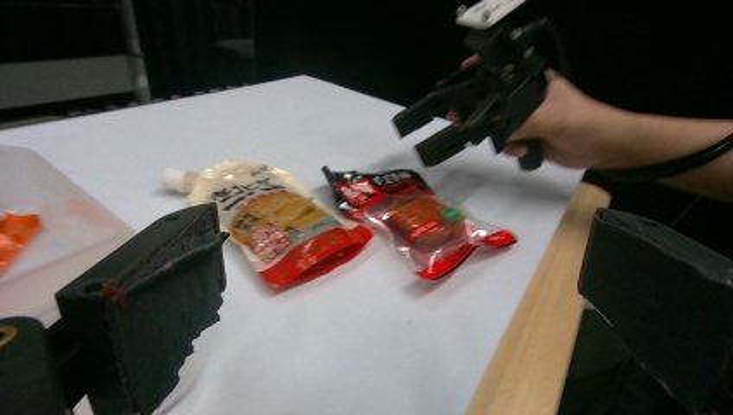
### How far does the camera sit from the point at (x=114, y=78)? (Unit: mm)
1558 mm or so.

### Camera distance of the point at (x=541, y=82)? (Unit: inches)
12.2 in from the camera.

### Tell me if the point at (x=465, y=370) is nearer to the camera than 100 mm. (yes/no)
No

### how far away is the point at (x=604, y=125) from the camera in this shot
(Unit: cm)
32.7 cm.

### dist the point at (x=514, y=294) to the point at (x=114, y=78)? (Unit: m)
About 1.836 m apart.

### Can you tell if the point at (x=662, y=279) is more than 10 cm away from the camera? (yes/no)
No

